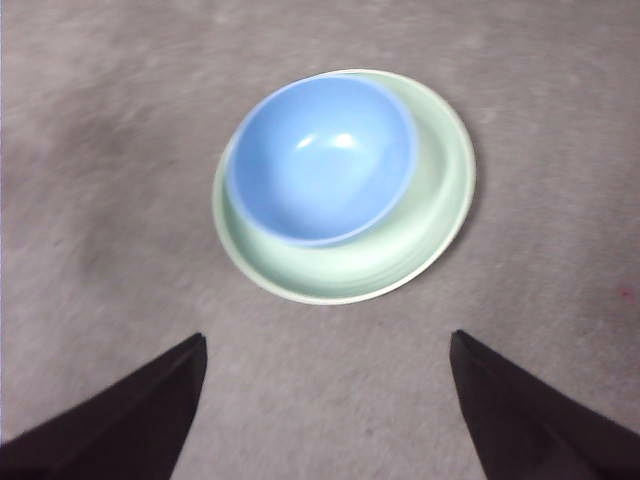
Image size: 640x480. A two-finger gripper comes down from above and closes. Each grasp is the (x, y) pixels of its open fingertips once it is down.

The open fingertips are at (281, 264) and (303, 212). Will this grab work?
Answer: Yes

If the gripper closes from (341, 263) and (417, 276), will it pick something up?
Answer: No

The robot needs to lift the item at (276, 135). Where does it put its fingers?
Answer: [[343, 135], [374, 79]]

